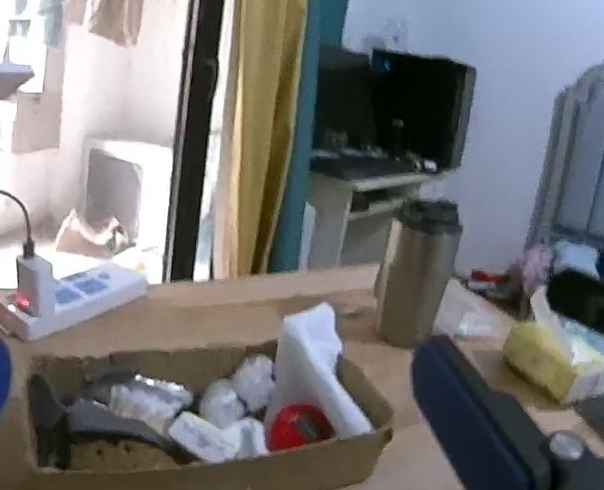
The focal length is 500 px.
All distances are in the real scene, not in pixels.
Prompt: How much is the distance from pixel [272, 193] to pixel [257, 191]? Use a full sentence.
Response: Measured in 3D, the distance from pixel [272, 193] to pixel [257, 191] is 0.2 ft.

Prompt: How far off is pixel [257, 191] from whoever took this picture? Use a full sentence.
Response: Pixel [257, 191] lies at roughly 4.0 ft from the camera.

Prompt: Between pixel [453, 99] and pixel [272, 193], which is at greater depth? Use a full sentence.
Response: Of pixel [453, 99] and pixel [272, 193], the camera is farther from pixel [453, 99].

